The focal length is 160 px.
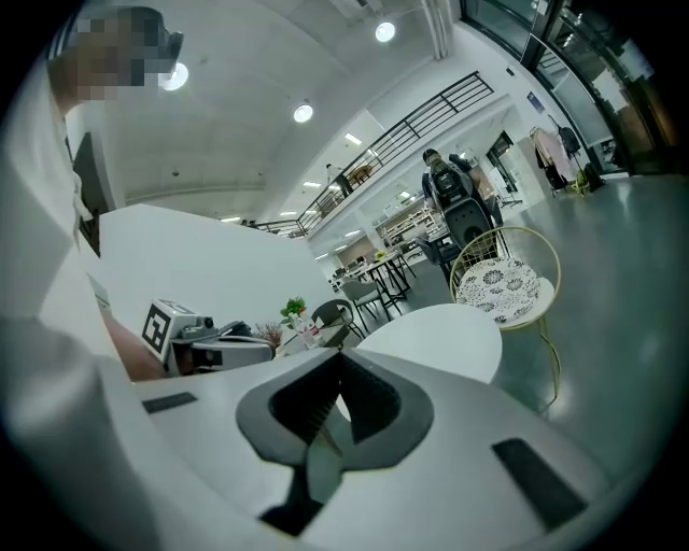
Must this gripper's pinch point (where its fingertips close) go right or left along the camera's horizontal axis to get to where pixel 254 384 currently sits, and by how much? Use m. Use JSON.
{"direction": "left", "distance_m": 0.029}

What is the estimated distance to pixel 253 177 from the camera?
5157mm

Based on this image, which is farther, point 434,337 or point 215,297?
point 215,297

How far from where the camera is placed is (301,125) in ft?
13.17

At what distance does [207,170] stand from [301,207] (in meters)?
3.79

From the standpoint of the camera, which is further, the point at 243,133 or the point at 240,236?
the point at 243,133

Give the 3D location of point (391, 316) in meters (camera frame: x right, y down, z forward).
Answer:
(0.736, 0.696, 2.398)

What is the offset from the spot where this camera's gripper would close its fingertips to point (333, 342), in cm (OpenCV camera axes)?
(-5.6, 37.6, 82.6)

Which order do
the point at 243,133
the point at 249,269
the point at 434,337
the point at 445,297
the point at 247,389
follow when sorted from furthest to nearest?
the point at 243,133
the point at 249,269
the point at 445,297
the point at 434,337
the point at 247,389

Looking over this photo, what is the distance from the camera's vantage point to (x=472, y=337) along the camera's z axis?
1.109ft

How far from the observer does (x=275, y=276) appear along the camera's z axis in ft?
10.06

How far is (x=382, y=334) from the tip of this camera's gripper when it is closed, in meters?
0.60

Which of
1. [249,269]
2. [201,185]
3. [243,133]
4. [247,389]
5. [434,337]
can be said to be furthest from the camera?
[201,185]

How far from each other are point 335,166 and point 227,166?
376.0cm

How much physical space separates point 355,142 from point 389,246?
144.14 inches

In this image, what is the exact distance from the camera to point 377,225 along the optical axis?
5.00m

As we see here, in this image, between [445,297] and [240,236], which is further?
[240,236]

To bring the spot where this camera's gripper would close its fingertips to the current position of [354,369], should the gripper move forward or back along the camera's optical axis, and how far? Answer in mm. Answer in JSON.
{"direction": "back", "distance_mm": 25}

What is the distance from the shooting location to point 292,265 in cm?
358.3

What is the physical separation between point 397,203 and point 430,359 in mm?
5113

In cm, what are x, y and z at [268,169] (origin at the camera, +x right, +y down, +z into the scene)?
(-281.1, -384.7, 518.1)

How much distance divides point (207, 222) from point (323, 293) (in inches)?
113.69

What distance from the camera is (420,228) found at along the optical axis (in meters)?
4.35

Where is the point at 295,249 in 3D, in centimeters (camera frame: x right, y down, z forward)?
(-121.3, -57.5, 397.7)

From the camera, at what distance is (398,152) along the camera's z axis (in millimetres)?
3830

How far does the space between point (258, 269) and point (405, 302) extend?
268.5 centimetres

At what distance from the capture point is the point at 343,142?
14.899 ft
